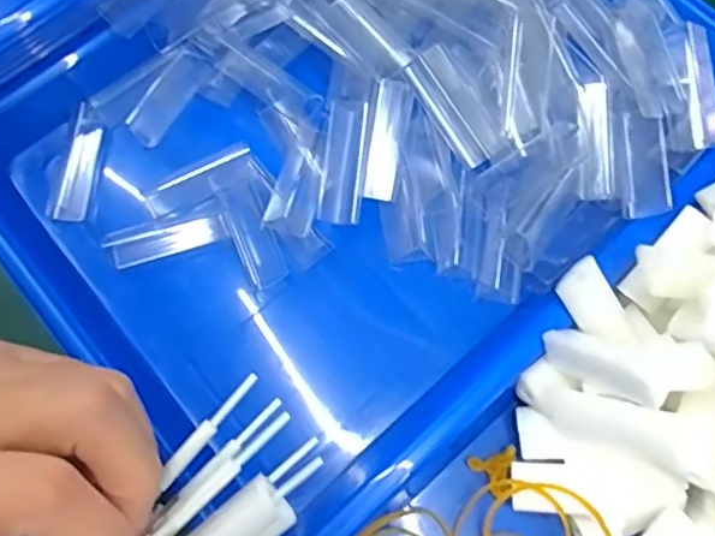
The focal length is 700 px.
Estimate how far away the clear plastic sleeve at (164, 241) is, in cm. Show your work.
Opposite edges: (109, 253), (222, 222)
True span: about 5.5 cm
Span in the image = sqrt((222 - 109)^2 + (253 - 222)^2) = 117 px
Depth = focal length * true span / span in the image = 700 * 5.5 / 117 = 32.9 cm
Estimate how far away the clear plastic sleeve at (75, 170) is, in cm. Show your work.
Opposite edges: (90, 103), (54, 220)
True span: about 5.9 cm
Span in the image = sqrt((90 - 54)^2 + (220 - 103)^2) = 122 px
Depth = focal length * true span / span in the image = 700 * 5.9 / 122 = 33.9 cm
